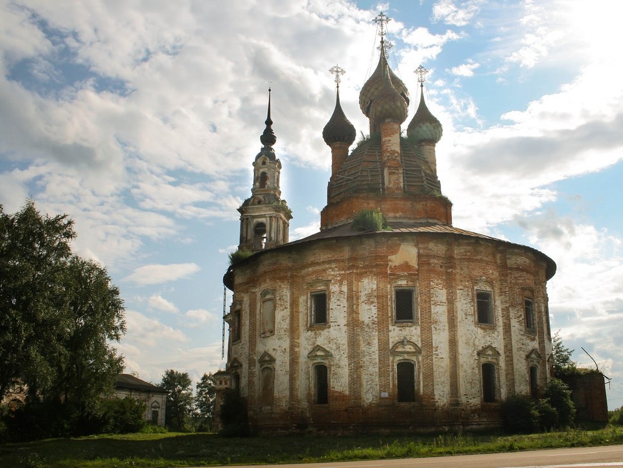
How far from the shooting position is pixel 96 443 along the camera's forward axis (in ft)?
73.1

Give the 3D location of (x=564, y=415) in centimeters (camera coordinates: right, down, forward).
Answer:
(938, 671, 2319)

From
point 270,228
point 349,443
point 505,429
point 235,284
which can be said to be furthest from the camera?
point 270,228

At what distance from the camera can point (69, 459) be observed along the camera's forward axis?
53.1ft

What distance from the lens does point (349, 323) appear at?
917 inches

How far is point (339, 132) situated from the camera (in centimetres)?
3242

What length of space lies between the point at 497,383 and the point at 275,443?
8769 mm

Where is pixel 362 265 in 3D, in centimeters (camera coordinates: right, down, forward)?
(191, 120, 2368)

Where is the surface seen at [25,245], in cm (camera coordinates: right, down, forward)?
(-1030, 42, 2279)

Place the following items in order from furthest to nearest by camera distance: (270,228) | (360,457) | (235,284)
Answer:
(270,228) → (235,284) → (360,457)

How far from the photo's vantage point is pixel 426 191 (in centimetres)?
2823

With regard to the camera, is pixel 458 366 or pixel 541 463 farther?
pixel 458 366

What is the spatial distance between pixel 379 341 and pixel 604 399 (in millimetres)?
10873

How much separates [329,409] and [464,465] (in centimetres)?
1148

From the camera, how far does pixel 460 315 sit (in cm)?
2327

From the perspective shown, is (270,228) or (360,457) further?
(270,228)

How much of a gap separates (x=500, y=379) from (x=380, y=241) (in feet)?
22.2

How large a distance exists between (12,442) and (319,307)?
13.0 metres

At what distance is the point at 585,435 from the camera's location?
662 inches

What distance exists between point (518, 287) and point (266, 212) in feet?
61.8

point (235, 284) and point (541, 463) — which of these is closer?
point (541, 463)

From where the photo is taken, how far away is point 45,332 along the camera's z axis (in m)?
22.0

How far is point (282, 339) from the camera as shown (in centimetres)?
2464
